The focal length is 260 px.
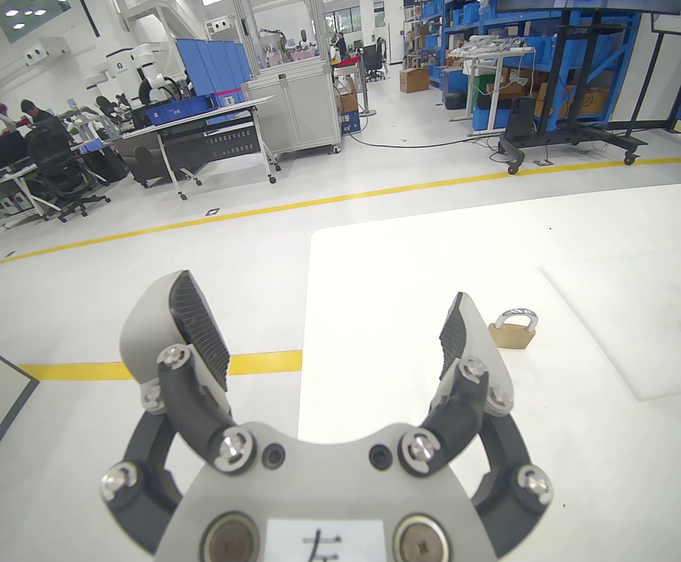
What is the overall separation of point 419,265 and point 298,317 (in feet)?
3.207

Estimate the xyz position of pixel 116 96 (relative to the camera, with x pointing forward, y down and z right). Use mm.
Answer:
(2958, -2342, -2717)

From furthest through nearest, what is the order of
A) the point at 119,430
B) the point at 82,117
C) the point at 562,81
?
1. the point at 82,117
2. the point at 562,81
3. the point at 119,430

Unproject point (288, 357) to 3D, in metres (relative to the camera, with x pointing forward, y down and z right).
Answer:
(1.142, 0.342, -0.195)

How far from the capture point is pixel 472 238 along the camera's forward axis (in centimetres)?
42.4

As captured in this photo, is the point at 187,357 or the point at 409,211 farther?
the point at 409,211

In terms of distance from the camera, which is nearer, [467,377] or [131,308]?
[467,377]

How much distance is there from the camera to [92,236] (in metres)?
2.544

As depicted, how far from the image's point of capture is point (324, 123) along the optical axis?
9.279 ft

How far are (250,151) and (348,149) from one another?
3.647ft

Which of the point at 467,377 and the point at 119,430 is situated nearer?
the point at 467,377

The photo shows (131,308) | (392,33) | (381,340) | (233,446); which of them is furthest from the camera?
(392,33)

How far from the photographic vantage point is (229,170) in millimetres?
3135

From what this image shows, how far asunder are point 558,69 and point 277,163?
266.9cm

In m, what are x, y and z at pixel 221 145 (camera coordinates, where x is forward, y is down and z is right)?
(2.660, -1.453, -1.182)

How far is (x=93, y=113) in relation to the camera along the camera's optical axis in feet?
11.144

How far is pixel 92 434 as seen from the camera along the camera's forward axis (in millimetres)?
1047

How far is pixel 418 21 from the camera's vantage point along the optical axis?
4636mm

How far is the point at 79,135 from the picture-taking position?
138.68 inches

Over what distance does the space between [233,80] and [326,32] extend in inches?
142.53

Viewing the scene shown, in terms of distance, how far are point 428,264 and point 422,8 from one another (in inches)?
247.26

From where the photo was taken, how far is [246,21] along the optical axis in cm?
228.1

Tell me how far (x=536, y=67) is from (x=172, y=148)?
362.7cm
